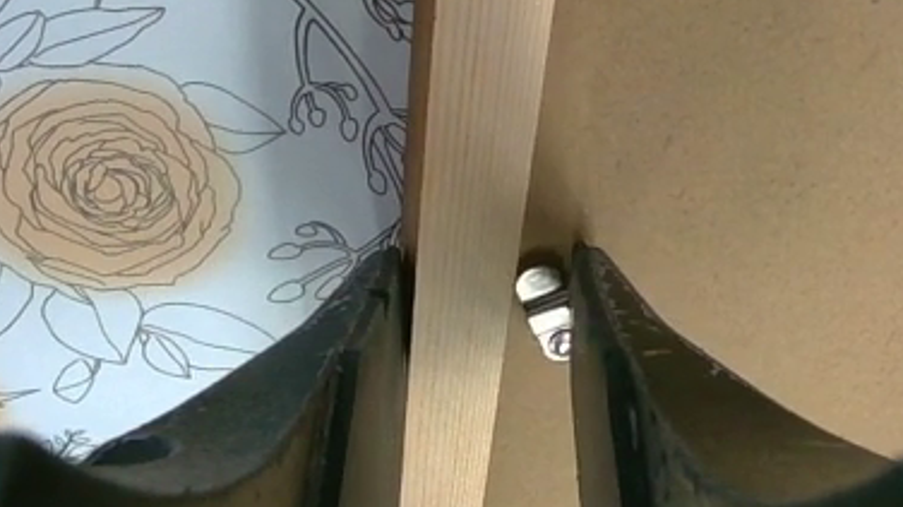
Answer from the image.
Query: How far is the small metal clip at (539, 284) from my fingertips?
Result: 11 millimetres
